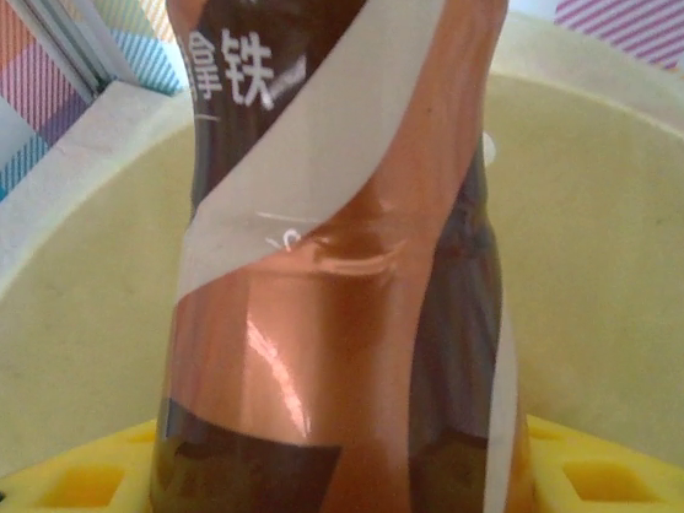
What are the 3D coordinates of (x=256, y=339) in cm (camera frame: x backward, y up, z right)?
(-5.6, -1.0, -1.0)

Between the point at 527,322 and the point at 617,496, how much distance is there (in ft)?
0.684

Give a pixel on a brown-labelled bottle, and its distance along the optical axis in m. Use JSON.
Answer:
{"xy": [342, 269], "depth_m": 0.056}

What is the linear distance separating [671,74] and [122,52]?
0.618 metres

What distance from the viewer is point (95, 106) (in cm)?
65.7

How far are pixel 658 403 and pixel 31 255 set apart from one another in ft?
0.821

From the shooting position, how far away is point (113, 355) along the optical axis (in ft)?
0.643

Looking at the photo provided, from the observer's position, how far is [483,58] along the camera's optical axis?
2.57 inches

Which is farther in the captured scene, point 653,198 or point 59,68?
point 59,68

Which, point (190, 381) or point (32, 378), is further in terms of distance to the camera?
point (32, 378)

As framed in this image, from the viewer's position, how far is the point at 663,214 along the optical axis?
169 millimetres

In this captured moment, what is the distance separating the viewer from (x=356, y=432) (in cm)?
5.3

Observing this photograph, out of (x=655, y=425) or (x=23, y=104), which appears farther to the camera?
(x=23, y=104)

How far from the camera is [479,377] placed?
0.194 feet

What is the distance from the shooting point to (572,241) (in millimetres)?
211

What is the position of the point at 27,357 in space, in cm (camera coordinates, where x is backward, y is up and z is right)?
(-16.1, -3.4, -10.7)

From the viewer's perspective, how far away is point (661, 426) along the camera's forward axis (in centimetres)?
20.4

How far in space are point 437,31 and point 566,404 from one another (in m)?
0.269
